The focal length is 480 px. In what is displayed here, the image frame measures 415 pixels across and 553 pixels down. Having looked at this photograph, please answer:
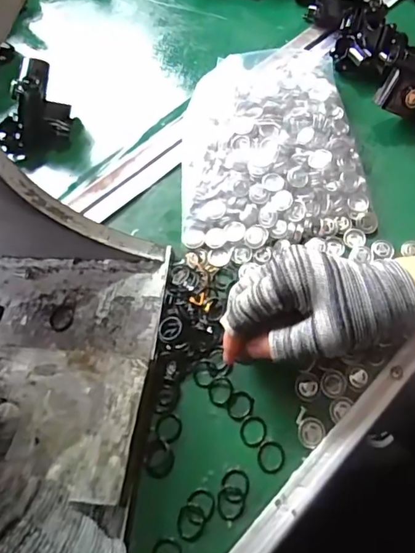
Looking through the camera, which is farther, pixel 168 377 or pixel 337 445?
pixel 168 377

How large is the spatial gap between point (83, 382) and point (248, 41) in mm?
390

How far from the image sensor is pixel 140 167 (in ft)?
1.492

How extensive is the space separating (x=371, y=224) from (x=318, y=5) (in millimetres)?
257

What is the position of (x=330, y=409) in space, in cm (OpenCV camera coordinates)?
(8.8, 8.7, 36.0)

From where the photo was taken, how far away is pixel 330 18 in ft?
1.517

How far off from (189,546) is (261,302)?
15.1 centimetres

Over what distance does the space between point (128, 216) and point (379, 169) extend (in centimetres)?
23.3

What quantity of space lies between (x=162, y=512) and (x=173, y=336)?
105mm

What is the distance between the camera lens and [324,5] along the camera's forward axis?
0.454 meters

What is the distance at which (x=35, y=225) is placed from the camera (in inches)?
14.50

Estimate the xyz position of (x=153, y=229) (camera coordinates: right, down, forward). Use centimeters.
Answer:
(-4.6, -4.5, 43.6)

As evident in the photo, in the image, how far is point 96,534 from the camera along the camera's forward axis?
261 millimetres

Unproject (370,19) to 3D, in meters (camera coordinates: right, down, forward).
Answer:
(0.159, -0.250, 0.415)

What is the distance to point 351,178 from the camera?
0.400 metres

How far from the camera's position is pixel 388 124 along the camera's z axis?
43.8 cm

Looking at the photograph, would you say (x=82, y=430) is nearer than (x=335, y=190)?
Yes

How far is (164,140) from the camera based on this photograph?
46.0 centimetres

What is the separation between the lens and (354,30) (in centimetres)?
43.2

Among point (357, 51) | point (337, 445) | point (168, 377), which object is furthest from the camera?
point (357, 51)

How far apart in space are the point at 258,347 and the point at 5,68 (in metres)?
0.445

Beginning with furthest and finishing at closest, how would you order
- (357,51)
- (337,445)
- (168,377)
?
(357,51) > (168,377) > (337,445)

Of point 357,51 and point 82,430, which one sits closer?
point 82,430
